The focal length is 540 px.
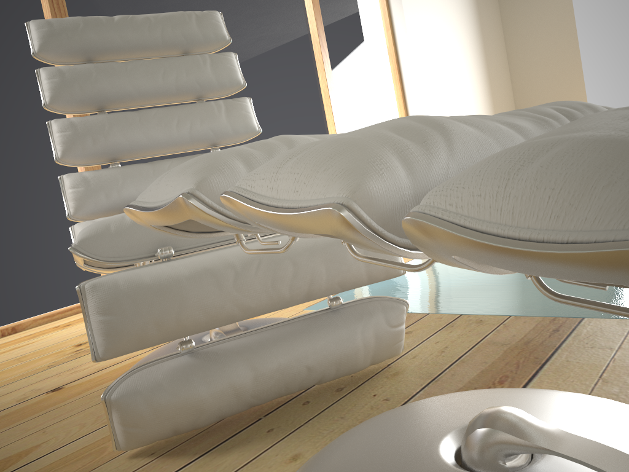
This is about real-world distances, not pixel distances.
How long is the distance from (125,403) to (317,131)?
121 inches

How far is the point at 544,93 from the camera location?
5.88 metres

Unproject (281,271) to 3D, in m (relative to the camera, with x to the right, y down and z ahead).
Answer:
(-0.05, 0.09, 0.90)

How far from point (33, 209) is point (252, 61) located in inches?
63.6

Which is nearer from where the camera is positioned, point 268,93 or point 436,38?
point 268,93

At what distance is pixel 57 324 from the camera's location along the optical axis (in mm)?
2238

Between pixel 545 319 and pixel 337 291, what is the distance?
1.68 ft

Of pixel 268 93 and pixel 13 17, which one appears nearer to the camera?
pixel 13 17

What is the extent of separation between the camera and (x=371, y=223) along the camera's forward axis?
1.02ft

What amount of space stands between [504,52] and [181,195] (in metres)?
6.29

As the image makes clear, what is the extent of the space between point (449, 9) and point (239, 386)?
4.98 metres

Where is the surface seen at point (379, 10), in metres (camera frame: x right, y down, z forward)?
(0.54, -1.72, 4.49)

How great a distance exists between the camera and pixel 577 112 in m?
0.55

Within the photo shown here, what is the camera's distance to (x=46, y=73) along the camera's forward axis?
1.45 meters

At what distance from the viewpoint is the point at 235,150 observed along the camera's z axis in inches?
19.1

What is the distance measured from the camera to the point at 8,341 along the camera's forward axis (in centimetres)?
207

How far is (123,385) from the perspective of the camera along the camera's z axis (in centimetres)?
85

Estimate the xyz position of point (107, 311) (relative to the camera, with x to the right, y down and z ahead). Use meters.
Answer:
(-0.31, 0.14, 0.81)

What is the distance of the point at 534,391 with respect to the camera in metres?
0.75

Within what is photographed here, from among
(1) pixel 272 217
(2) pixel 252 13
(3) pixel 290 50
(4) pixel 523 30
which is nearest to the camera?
(1) pixel 272 217

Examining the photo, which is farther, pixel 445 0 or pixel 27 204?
pixel 445 0

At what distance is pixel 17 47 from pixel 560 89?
205 inches

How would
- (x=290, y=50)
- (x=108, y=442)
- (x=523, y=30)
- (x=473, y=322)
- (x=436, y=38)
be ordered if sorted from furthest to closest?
(x=523, y=30) → (x=436, y=38) → (x=290, y=50) → (x=473, y=322) → (x=108, y=442)
